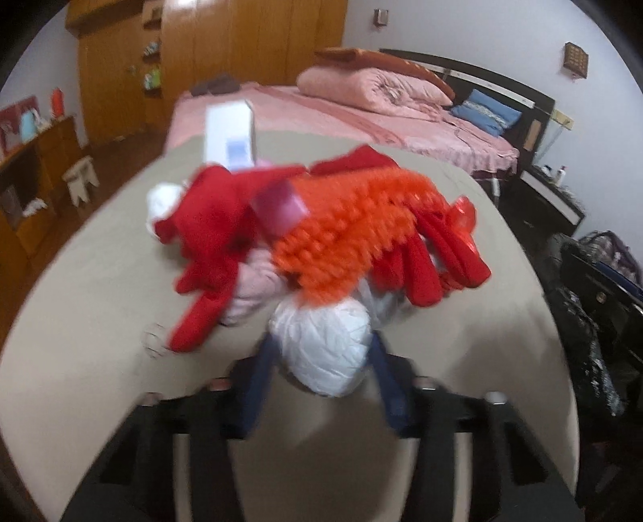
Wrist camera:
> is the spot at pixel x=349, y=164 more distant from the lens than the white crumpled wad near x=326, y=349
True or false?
true
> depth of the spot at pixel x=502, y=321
160 mm
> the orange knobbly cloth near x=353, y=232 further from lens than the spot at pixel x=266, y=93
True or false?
false
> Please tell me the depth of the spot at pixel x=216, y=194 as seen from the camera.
90 mm
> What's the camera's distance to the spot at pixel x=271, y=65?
2158 mm
